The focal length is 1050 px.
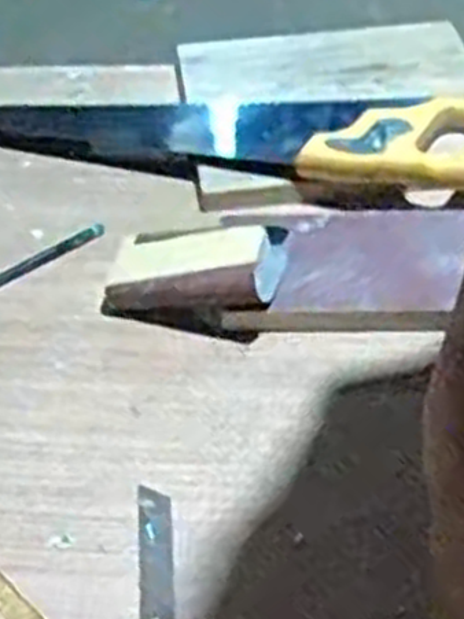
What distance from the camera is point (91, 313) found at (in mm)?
661

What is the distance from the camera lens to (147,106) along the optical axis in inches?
32.04

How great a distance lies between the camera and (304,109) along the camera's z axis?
2.587ft

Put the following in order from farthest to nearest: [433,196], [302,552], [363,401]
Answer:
[433,196], [363,401], [302,552]

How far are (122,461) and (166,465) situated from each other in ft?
0.082

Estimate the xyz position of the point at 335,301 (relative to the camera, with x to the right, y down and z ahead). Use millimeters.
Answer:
(62, -5, 653)

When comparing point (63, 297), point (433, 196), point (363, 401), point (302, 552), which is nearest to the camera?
point (302, 552)

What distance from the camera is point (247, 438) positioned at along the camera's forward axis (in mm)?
598

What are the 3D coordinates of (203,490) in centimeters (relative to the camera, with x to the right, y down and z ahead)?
(-1.5, 9.9, 57.1)

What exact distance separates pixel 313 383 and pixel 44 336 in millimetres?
168

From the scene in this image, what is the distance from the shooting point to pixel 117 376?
2.062 feet

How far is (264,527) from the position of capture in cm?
55.5

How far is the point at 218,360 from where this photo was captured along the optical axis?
2.092 ft

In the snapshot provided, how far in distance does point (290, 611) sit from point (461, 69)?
465 mm

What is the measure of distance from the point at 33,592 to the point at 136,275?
0.714 feet

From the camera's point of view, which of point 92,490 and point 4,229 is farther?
point 4,229

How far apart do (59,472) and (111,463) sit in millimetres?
30

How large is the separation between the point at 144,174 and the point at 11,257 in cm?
11.7

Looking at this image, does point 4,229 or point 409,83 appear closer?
point 4,229

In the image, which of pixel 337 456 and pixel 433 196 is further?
pixel 433 196

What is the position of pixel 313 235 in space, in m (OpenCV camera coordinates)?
(0.052, -0.048, 0.695)

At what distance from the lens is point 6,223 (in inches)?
28.29

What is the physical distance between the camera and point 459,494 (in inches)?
18.00
